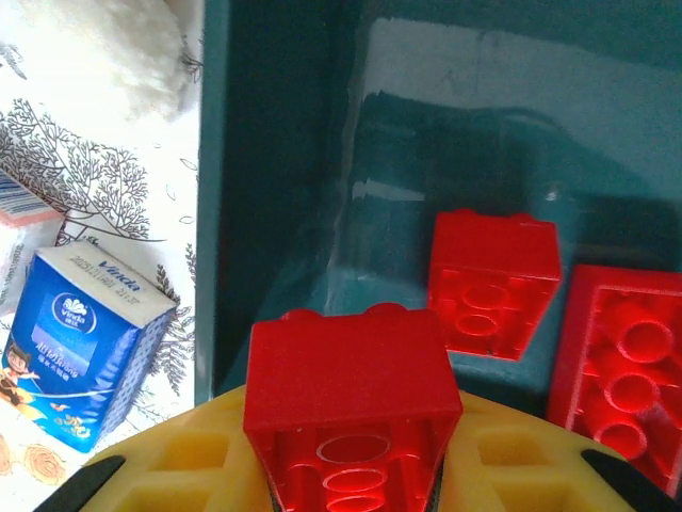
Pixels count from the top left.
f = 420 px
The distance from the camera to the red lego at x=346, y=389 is 6.3 centimetres.
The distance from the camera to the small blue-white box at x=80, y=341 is 15.7 centimetres.
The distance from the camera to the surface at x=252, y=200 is 9.8 centimetres.
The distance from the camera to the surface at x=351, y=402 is 6.2 centimetres.
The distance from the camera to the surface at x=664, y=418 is 11.5 centimetres.
